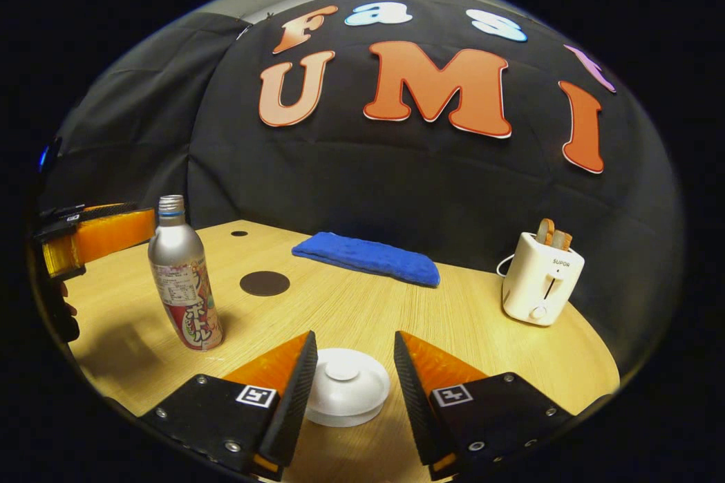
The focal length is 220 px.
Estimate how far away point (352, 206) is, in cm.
61.9
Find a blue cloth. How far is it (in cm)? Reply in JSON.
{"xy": [361, 256], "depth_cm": 54.1}
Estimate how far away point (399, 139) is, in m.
0.494
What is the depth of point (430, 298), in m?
0.417
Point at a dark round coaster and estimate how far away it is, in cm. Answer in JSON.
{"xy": [263, 283], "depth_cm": 39.7}
